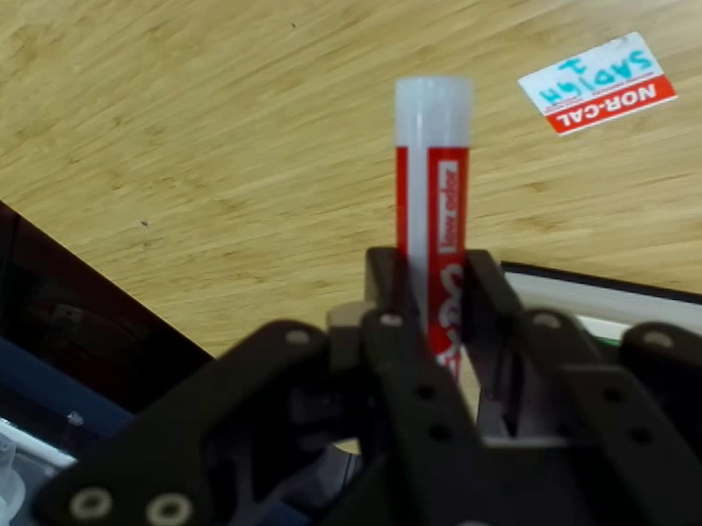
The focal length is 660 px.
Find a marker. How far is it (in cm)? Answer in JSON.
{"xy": [433, 96], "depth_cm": 15.1}
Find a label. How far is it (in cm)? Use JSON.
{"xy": [608, 83], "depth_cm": 27.5}
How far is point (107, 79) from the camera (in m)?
0.37
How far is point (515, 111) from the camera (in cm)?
30.2
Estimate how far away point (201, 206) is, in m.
0.45
